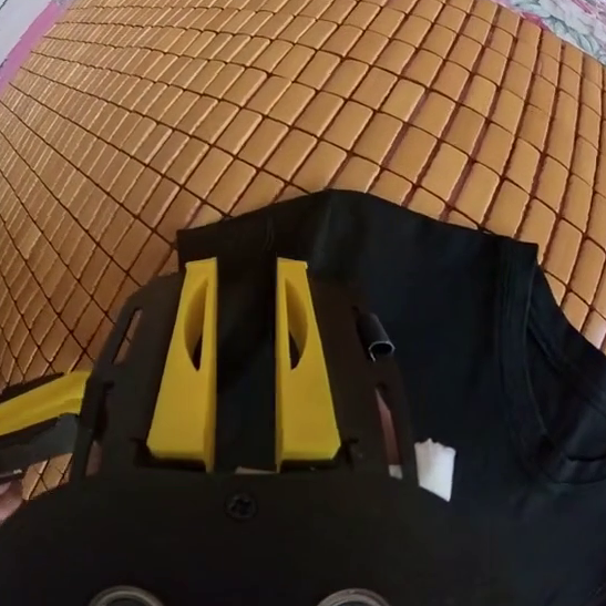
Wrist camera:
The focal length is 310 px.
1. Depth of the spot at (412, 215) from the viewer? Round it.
8 inches
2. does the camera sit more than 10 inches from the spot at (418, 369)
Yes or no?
no
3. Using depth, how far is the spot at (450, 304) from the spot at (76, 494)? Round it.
8 inches
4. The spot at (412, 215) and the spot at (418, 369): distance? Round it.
4 inches
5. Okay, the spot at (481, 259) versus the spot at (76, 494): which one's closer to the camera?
the spot at (76, 494)
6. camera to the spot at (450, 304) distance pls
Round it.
7 inches
